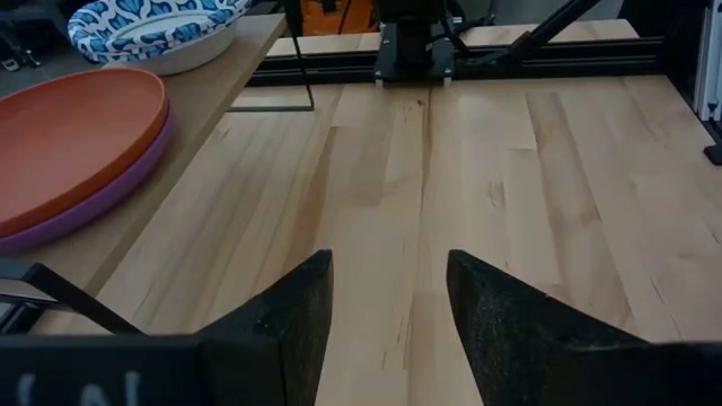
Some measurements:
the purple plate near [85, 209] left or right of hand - Left.
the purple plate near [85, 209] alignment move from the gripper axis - Left: 18.9 centimetres, down: 2.6 centimetres.
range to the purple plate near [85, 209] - 23.2 centimetres.
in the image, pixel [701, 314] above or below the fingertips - Below.
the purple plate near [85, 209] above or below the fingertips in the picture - Above.
